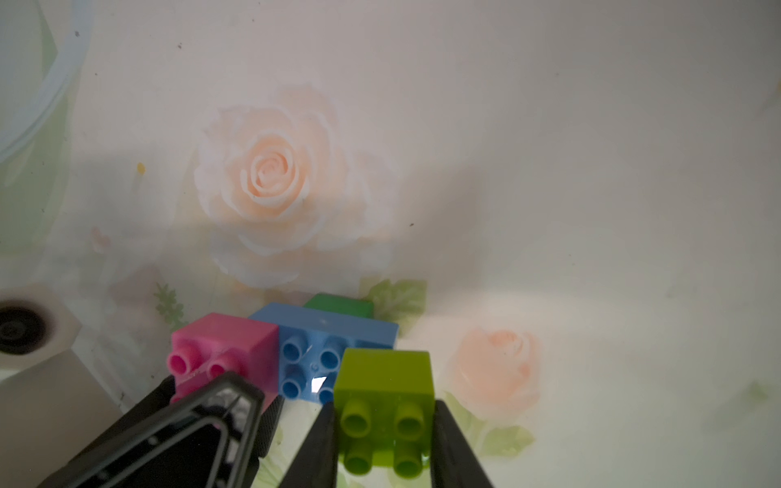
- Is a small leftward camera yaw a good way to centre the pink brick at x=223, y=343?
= yes
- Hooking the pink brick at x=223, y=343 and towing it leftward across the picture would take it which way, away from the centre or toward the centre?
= away from the centre
